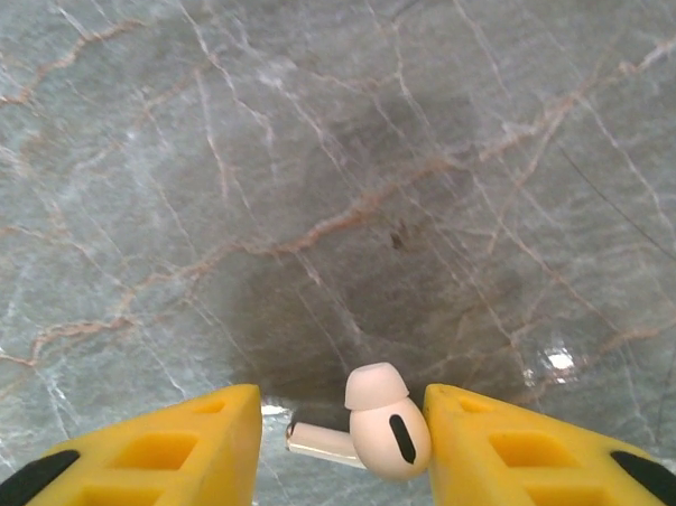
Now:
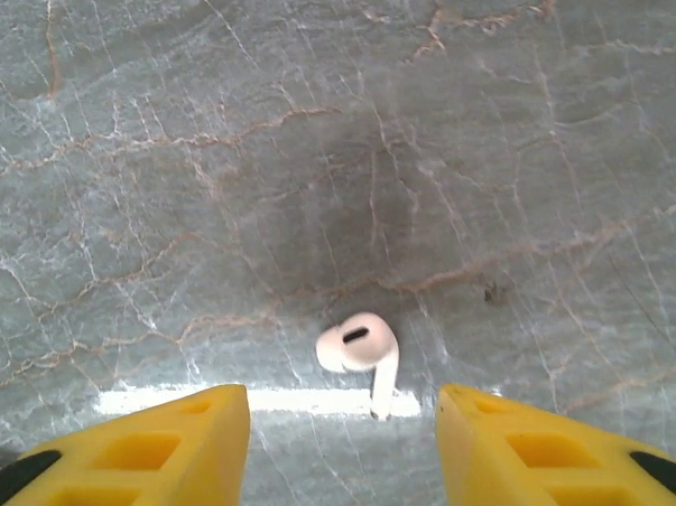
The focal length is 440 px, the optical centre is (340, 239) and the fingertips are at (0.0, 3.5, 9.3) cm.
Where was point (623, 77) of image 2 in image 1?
out of view
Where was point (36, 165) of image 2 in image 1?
out of view
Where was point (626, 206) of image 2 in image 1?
[574, 69]
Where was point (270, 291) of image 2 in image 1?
[118, 283]
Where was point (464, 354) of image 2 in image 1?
[383, 327]
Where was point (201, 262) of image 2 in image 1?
[30, 261]
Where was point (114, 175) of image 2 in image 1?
out of view
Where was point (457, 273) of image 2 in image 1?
[347, 216]
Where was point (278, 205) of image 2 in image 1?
[99, 169]
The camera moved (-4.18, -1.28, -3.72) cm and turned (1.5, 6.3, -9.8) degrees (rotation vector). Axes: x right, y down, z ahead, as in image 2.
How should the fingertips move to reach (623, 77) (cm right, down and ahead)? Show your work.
Match in image 1: out of view, so can't triangulate
Estimated depth ~ 11.7 cm
Right of the camera = (x - centre x) * depth / focal length = (623 - 340) * 11.7 / 440 = 7.5 cm
Down from the camera = (y - centre y) * depth / focal length = (77 - 239) * 11.7 / 440 = -4.3 cm
From the fingertips = (right, down, depth) - fingertips = (7.5, -4.3, 11.7) - (0.0, 3.5, 9.3) = (7.5, -7.8, 2.4) cm
Would closing now pinch that exact spot? no
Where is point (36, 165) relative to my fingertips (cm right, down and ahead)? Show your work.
Match in image 1: out of view, so can't triangulate
Estimated depth ~ 12.8 cm
Right of the camera ~ -9.0 cm
Down from the camera ~ -2.2 cm
From the fingertips = (right, down, depth) - fingertips = (-9.0, -2.2, 12.8) - (0.0, 3.5, 9.3) = (-9.0, -5.7, 3.5) cm
Would closing now pinch that exact spot? no
